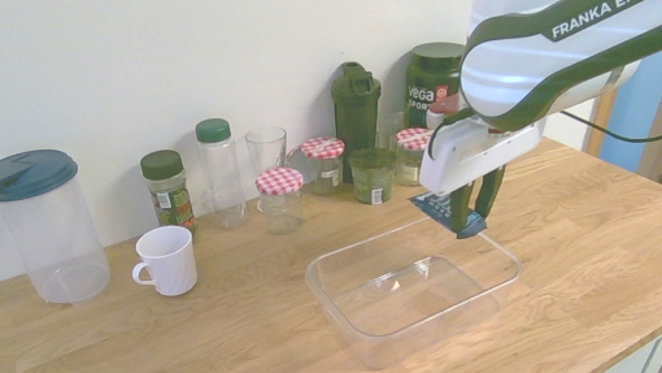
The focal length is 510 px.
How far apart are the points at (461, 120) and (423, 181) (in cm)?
8.2
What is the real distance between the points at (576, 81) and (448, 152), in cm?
19.0
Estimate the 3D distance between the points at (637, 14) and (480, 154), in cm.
27.5
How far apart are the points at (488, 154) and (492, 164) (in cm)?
2.3
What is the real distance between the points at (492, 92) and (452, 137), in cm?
13.5
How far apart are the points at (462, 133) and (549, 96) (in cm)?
16.5
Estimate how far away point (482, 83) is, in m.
0.448
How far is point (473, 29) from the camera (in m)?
0.546
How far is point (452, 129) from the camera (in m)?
0.581
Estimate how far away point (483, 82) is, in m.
0.446
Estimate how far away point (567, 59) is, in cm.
39.1
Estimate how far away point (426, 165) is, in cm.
60.7
